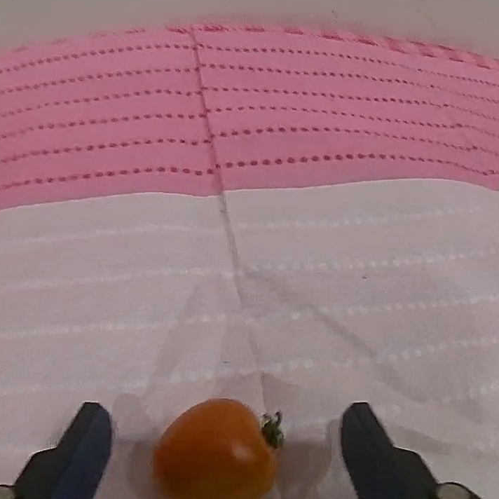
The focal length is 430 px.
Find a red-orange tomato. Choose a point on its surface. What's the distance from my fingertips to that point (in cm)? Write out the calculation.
Where the fingertips would meet: at (226, 411), depth ≈ 13.1 cm
Red-orange tomato: at (213, 462), depth ≈ 9.9 cm
Ahead = object depth - fingertip depth = 9.9 - 13.1 = -3.2 cm
Right of the fingertips ≈ -0.3 cm
Down from the fingertips ≈ 0.5 cm
Straight-line distance = √(ahead² + right² + down²) = √((-3.2)² + (-0.3)² + 0.5²) = 3.3 cm
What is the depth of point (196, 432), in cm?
10.2
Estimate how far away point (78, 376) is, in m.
0.129
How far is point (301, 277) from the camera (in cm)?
14.8
